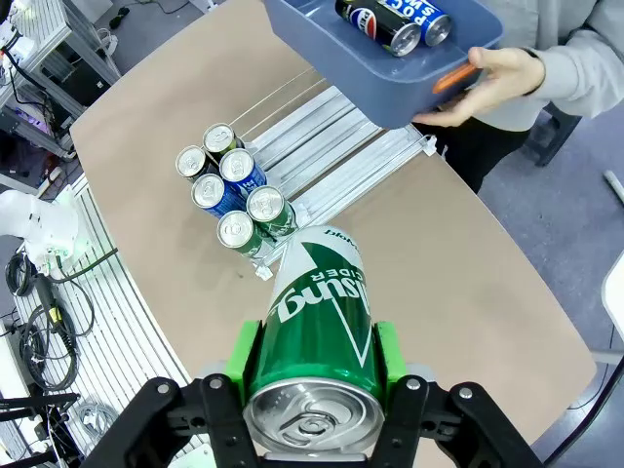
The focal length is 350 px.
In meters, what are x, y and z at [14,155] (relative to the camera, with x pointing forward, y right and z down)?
(1.824, -2.166, -0.633)

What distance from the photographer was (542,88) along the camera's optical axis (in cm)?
31.4

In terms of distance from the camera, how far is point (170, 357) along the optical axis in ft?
2.37

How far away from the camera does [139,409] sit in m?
0.09

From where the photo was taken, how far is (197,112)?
680 millimetres

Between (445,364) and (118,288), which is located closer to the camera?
(445,364)

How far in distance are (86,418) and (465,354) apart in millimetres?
905

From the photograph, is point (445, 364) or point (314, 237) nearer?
point (314, 237)

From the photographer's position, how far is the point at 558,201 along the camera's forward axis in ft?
4.65

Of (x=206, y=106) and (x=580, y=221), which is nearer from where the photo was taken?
(x=206, y=106)

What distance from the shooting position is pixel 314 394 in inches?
3.80

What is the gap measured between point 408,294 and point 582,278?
139.5 centimetres

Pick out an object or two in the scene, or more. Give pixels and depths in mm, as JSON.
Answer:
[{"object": "green can", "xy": [319, 323], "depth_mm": 115}]

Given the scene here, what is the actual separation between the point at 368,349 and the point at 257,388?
39 millimetres

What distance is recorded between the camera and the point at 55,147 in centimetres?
159.3

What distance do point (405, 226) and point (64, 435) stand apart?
40.58 inches

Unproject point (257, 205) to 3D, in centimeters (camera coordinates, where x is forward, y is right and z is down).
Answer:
(46.8, -7.3, -5.0)

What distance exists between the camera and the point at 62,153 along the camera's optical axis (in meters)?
1.65
